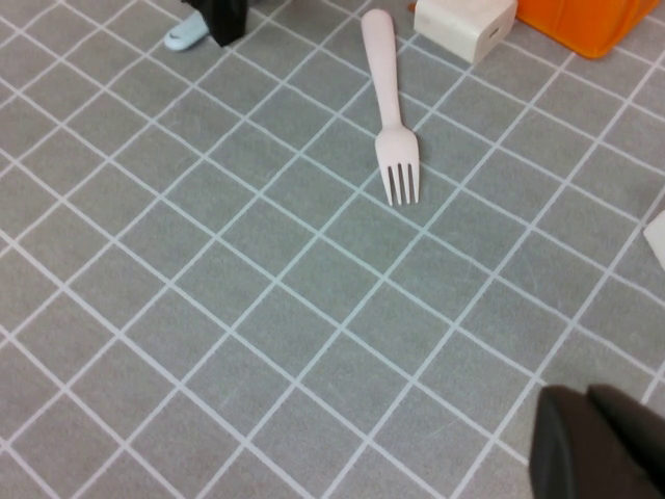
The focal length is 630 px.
Give me the range from the camera to pixel [129, 339].
Around 359 mm.
i need the depth for pixel [37, 325]
Around 365 mm.
Could you tell me how far apart pixel [309, 320] and pixel [37, 325] really are?
Around 156 mm.
what depth is pixel [54, 368] at
Around 353 mm.
What's the z-distance of pixel [309, 320] from the camera?
Around 358 mm.
